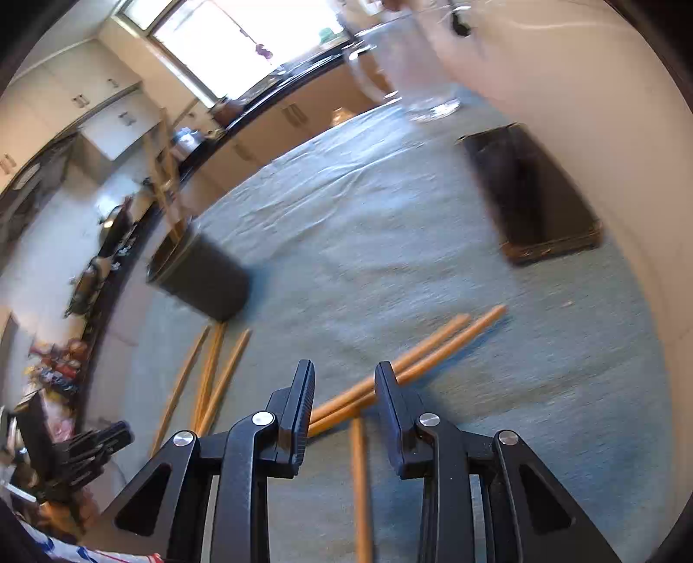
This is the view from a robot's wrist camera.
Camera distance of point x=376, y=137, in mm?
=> 324 millimetres, roughly.
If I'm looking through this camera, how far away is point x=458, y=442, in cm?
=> Estimated at 6.4 centimetres.
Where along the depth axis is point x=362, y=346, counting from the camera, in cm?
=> Looks like 17.8 centimetres.
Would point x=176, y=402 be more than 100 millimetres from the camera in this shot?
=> yes
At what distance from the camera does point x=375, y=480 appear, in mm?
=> It's 126 millimetres away.
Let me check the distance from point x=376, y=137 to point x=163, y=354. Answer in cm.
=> That's roughly 45.7 centimetres.
